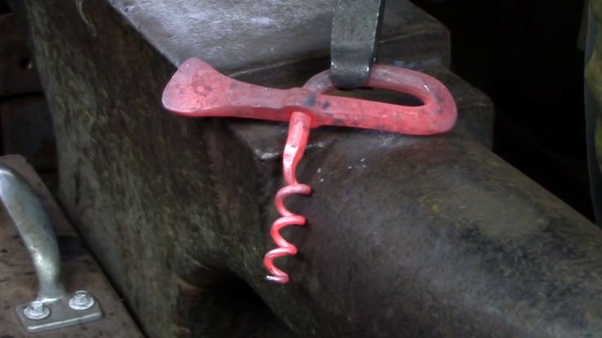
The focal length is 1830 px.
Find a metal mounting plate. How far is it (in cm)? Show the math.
Location: (59, 316)
Opposite edges: (19, 319), (101, 312)
Size in pixels = sqrt((101 - 19)^2 + (319 - 312)^2) = 82 px
True size ≈ 3.8 cm
Distance = focal length * true size / size in pixels = 1830 * 3.8 / 82 = 84.8 cm
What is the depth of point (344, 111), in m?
0.65
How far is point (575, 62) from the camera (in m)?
1.11
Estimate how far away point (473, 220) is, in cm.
60.5
